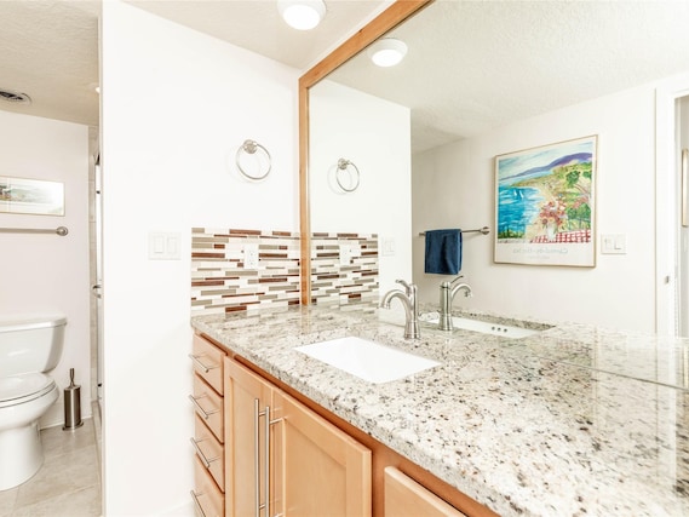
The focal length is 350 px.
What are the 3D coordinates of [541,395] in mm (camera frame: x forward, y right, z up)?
(661, 377, -261)

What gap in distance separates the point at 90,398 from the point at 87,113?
1.95 meters

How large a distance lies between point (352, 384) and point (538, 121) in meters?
0.79

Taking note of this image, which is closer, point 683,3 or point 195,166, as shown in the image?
point 683,3

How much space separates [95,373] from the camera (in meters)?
2.44

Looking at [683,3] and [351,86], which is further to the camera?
[351,86]

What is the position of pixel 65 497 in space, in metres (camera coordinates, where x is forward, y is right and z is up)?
(1.66, -1.33, -1.14)

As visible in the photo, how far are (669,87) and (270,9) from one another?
1.34m

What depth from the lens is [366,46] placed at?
1.44m

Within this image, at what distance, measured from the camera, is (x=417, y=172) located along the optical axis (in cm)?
123

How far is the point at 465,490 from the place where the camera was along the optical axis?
427mm

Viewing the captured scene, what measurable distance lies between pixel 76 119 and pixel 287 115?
159 centimetres

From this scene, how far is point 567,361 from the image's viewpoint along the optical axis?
2.75 ft

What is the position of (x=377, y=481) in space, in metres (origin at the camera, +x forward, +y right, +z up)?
(0.59, 0.06, -0.38)

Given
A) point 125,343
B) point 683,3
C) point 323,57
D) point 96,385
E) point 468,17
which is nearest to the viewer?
point 683,3

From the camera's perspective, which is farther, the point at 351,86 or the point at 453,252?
the point at 351,86

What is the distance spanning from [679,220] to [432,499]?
0.71m

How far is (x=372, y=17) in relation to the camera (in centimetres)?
141

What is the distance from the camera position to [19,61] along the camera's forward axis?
1648 millimetres

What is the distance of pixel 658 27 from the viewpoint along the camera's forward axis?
70 centimetres

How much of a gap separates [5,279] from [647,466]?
9.91 ft

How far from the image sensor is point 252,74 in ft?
5.56

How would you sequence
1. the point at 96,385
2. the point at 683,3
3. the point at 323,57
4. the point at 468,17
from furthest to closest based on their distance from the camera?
the point at 96,385, the point at 323,57, the point at 468,17, the point at 683,3
